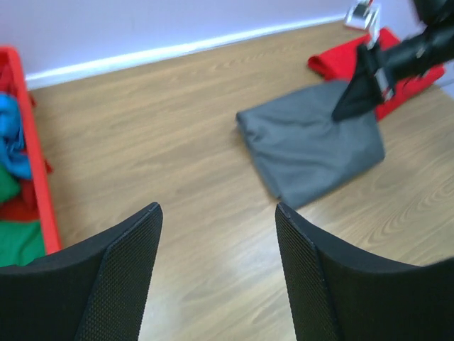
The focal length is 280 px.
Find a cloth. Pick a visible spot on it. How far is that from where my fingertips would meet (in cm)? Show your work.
Where the fingertips would meet: pixel (216, 209), depth ~ 14.9 cm
Cloth: pixel (305, 154), depth ~ 47.2 cm
Forward = object depth - fingertip depth = 47.2 - 14.9 = 32.3 cm
Right of the fingertips ~ 13.6 cm
Down from the fingertips ~ -5.2 cm
Total distance = sqrt(forward**2 + right**2 + down**2) = sqrt(32.3**2 + 13.6**2 + (-5.2)**2) = 35.4 cm
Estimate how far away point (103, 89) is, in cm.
53.0
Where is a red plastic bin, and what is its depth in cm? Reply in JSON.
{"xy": [25, 113], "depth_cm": 38.7}
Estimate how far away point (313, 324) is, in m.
0.084
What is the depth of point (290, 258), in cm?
11.4
